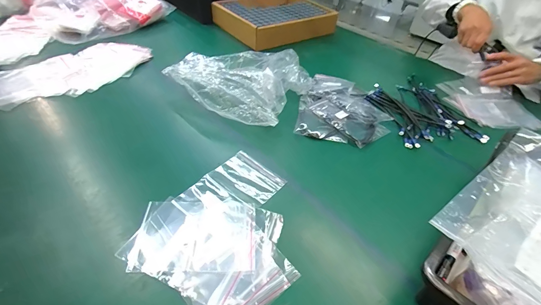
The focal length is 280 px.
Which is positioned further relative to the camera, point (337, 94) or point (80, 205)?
point (337, 94)

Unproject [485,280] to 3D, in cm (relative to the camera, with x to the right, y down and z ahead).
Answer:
(23.9, 14.1, 31.5)

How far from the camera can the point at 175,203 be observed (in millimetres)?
476

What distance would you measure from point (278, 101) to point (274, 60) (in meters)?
0.24

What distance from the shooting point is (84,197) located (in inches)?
18.71

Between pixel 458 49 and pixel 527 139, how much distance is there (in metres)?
0.59

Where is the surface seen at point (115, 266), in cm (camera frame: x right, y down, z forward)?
(-21.4, 15.7, 39.2)

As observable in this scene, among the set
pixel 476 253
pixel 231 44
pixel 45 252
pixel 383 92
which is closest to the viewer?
pixel 476 253

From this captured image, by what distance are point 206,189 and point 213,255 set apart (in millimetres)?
128

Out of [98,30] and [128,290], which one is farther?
[98,30]

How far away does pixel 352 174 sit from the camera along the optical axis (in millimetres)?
570

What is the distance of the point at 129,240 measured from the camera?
1.383ft

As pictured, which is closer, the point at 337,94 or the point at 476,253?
the point at 476,253

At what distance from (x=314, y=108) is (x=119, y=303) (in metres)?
0.54

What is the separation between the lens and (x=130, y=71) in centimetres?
78.2

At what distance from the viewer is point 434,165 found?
0.59 meters

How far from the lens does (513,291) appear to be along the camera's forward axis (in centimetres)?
30.4

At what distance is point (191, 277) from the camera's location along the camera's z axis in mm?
387

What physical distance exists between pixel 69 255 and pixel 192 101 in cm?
39.9

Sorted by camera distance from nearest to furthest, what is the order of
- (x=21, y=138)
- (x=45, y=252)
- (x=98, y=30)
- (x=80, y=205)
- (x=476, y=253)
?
1. (x=476, y=253)
2. (x=45, y=252)
3. (x=80, y=205)
4. (x=21, y=138)
5. (x=98, y=30)

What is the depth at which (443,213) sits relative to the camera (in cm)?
38.8

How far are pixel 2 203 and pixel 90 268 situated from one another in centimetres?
20.4

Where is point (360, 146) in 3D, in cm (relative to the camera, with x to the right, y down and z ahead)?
(19.6, -1.3, 62.1)
